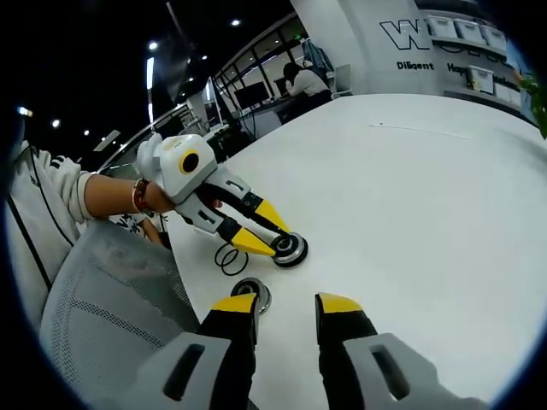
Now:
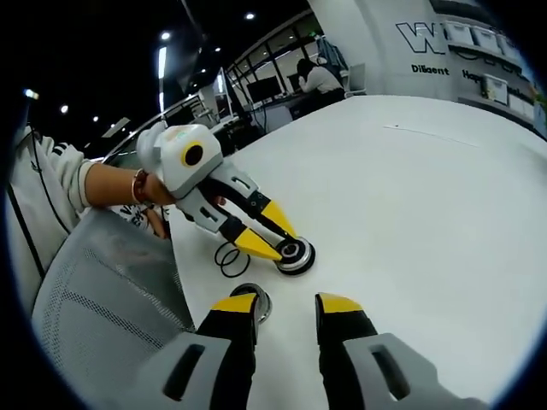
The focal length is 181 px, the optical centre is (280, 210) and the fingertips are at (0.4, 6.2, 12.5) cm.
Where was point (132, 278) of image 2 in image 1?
[135, 285]
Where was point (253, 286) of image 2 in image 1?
[252, 280]
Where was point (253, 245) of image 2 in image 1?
[249, 243]
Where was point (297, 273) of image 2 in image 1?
[292, 265]
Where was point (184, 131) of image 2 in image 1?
[180, 141]
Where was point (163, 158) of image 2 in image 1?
[162, 167]
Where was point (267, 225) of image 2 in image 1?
[261, 223]
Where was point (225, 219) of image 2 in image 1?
[221, 221]
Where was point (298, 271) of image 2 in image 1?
[293, 263]
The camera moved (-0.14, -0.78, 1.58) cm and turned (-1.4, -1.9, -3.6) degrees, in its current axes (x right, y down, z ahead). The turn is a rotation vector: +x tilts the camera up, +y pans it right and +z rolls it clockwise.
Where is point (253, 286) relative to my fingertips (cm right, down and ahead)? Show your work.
Match in image 1: (252, 280)
Lens distortion: too large to triangulate
Depth ≈ 16.6 cm
Right of the camera ≈ -2.7 cm
Down from the camera ≈ 7.5 cm
From the fingertips = (right, down, depth) − fingertips = (-2.7, 7.5, 16.6) − (0.4, 6.2, 12.5) = (-3.1, 1.3, 4.1) cm
Between the fingers? no
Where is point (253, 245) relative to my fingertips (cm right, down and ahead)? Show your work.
Match in image 1: (249, 243)
Lens distortion: small
Without the rotation = (249, 243) rotated by (1.4, 1.9, 3.6) degrees = (253, 236)
Shift in y = 236 − 245 = -9 px, too small to triangulate
Depth ≈ 17.1 cm
Right of the camera = (x − centre x) × depth ÷ focal length = (253 − 280) × 17.1 ÷ 181 = -2.6 cm
Down from the camera = (y − centre y) × depth ÷ focal length = (245 − 210) × 17.1 ÷ 181 = 3.3 cm
From the fingertips = (right, down, depth) − fingertips = (-2.6, 3.3, 17.1) − (0.4, 6.2, 12.5) = (-3.0, -2.9, 4.6) cm
Between the fingers? no
